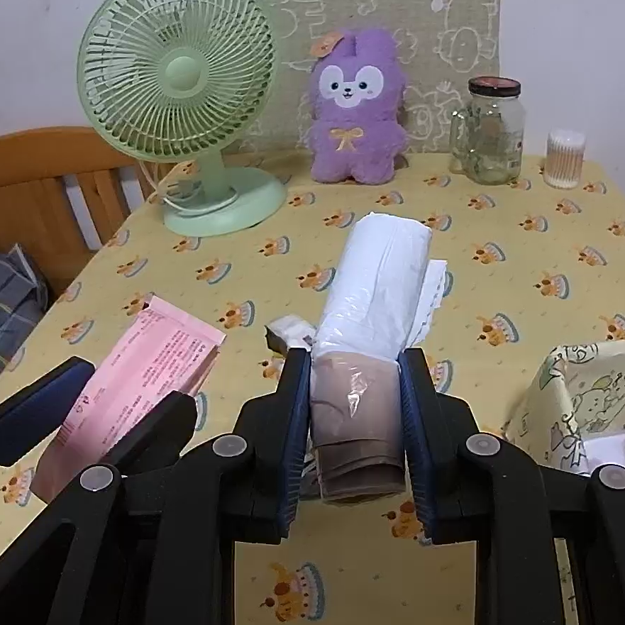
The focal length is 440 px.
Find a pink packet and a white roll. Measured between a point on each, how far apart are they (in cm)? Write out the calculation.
Pink packet: pixel (169, 350), depth ≈ 14.0 cm
White roll: pixel (374, 292), depth ≈ 12.5 cm
Offset in the image plane ≈ 7.3 cm
Depth offset = 14.0 - 12.5 = 1.5 cm
Straight-line distance = sqrt(offset in the image plane^2 + depth offset^2) = sqrt(7.3^2 + 1.5^2) = 7.5 cm
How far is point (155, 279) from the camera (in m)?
0.452
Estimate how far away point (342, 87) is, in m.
0.564
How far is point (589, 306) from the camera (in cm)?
36.4
